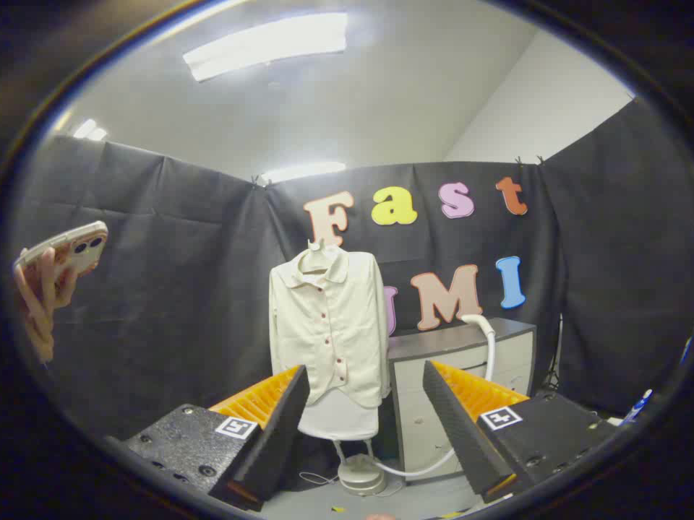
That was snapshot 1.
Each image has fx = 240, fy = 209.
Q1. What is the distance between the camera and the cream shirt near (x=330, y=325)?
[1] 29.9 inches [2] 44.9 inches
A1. 1

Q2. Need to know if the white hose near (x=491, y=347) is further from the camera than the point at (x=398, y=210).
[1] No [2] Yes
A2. 1

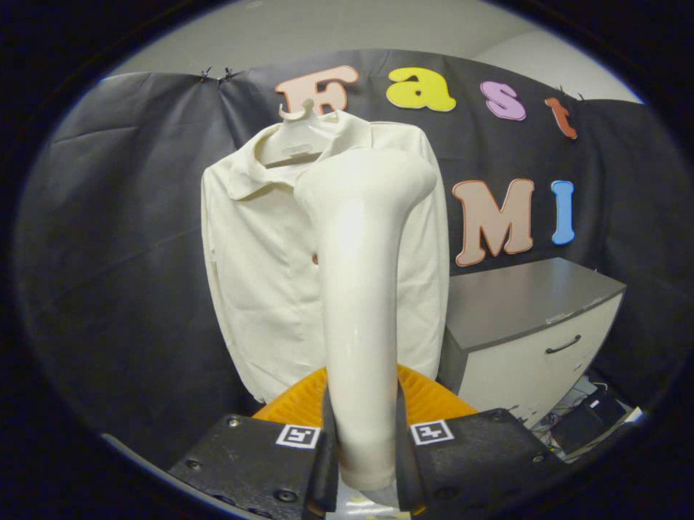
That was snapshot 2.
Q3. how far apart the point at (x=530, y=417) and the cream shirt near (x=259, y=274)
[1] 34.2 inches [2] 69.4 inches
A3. 1

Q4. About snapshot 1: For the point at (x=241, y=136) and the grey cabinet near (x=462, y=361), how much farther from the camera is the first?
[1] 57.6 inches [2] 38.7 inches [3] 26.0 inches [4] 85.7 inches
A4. 1

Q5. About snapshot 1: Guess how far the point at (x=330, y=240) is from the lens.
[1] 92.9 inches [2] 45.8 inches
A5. 2

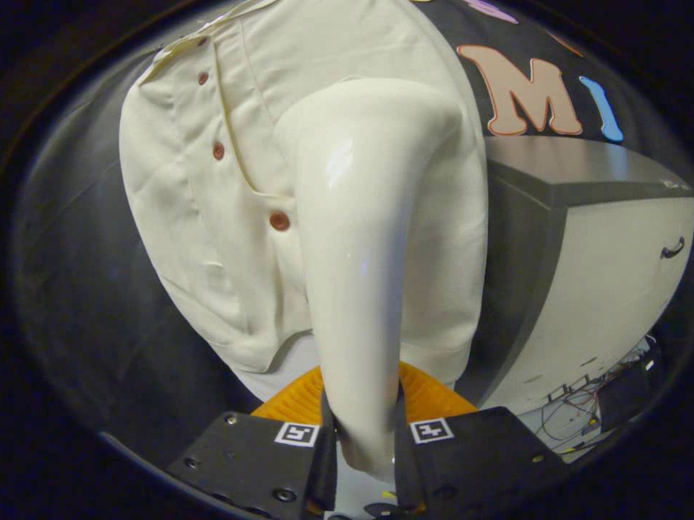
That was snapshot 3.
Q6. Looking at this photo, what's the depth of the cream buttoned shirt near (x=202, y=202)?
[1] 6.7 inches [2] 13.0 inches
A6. 1

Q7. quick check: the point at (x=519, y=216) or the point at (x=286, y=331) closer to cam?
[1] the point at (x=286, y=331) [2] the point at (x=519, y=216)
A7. 2

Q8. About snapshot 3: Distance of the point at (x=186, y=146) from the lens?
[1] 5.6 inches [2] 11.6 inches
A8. 1

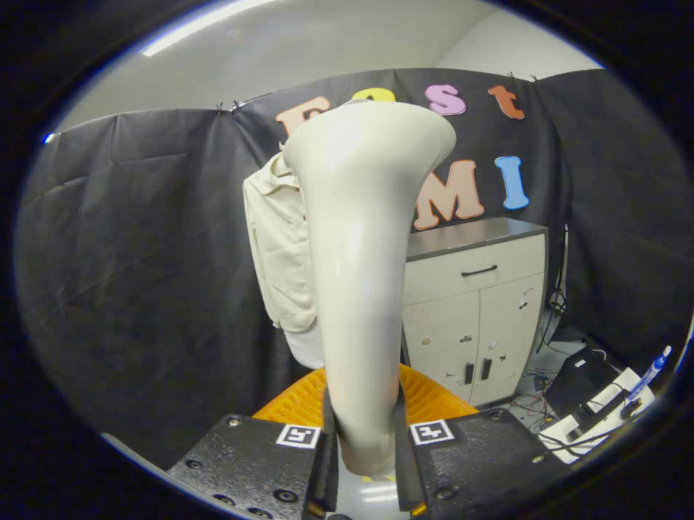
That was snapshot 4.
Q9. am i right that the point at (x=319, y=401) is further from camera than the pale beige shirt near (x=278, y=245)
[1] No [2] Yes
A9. 1

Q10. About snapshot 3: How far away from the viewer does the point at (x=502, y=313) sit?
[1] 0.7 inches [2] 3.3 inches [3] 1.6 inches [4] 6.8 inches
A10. 4

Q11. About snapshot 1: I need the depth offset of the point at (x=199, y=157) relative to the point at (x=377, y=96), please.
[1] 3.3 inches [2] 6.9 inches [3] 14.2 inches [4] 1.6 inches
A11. 3

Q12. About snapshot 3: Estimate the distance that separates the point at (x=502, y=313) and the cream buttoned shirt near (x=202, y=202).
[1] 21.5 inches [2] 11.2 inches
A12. 2

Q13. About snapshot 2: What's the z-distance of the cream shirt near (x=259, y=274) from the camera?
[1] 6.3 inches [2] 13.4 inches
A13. 2

